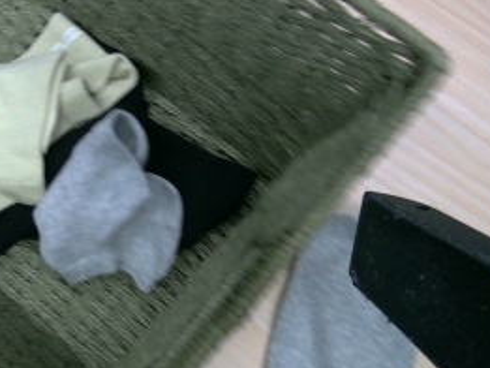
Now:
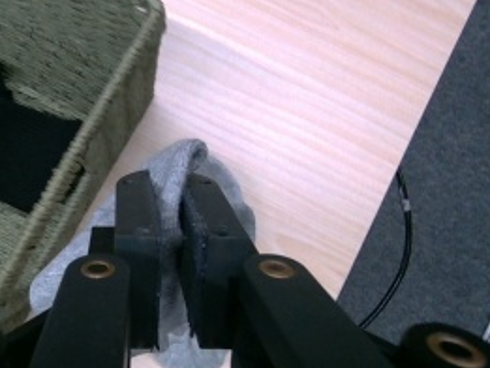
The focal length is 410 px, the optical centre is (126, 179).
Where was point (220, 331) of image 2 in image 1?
on the gripper
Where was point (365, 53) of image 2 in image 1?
out of view
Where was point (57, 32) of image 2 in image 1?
[220, 41]
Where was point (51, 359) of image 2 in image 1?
on the gripper
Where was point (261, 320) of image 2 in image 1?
on the gripper
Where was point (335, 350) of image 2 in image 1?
on the gripper
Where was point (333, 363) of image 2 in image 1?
on the gripper
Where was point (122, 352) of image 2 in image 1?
on the gripper
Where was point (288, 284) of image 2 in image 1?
on the gripper
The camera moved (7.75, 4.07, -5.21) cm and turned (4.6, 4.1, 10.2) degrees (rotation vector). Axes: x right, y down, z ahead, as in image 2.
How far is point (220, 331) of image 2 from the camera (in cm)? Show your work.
Same point in image 1: it moves with the camera, so can't triangulate
Depth by eye ≈ 8.1 cm
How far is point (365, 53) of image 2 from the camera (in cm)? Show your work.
Same point in image 1: out of view, so can't triangulate
Depth by eye ≈ 32.3 cm
